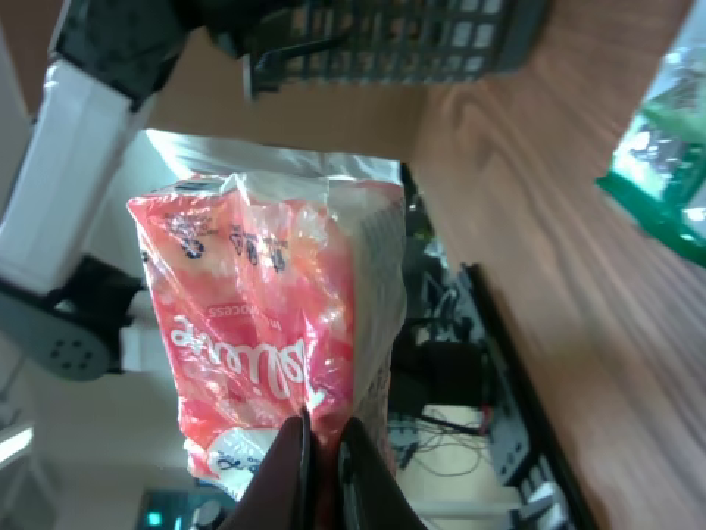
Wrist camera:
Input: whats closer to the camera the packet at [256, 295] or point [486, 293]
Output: The packet at [256, 295]
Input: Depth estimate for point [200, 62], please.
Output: Approximately 0.757 m
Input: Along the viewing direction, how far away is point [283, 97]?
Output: Approximately 0.810 m
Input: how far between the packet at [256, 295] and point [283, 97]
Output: Approximately 0.780 m
